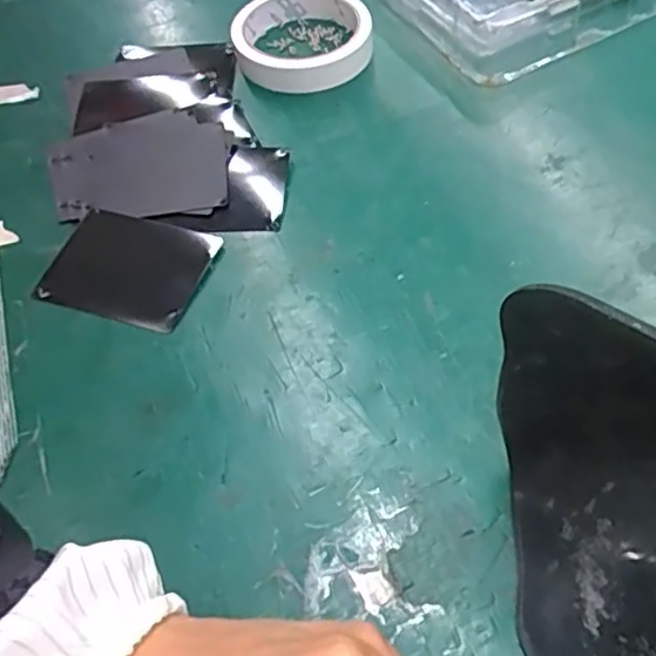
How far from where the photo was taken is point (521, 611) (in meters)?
0.264

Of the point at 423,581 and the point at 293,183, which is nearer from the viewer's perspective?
the point at 423,581

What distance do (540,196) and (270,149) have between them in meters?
0.160

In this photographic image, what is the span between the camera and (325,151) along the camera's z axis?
0.413 metres

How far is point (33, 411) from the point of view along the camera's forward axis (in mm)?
335

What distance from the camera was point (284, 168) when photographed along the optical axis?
40.4cm

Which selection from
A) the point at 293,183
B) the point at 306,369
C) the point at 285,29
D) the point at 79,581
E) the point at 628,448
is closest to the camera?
the point at 79,581

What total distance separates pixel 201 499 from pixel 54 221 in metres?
0.188

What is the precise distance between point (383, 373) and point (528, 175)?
0.501 ft

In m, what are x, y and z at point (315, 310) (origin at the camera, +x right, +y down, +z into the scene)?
(-0.006, -0.010, 0.351)

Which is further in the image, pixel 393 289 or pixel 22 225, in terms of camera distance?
pixel 22 225

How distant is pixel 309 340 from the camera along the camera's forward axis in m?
0.342

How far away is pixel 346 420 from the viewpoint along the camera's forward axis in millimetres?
316

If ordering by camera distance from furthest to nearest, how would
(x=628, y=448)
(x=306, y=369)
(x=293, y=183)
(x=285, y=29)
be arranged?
(x=285, y=29), (x=293, y=183), (x=306, y=369), (x=628, y=448)

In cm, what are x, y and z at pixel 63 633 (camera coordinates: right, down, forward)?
(-7.4, 8.5, 22.0)

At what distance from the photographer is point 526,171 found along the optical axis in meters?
0.385

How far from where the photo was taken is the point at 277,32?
476mm

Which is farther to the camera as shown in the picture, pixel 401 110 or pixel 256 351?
pixel 401 110

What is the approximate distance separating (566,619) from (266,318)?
18.6 cm

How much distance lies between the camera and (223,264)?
376 millimetres

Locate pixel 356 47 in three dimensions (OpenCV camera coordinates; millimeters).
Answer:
(18, -184, 436)

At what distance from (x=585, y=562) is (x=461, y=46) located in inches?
12.88

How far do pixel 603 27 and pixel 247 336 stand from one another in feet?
1.087
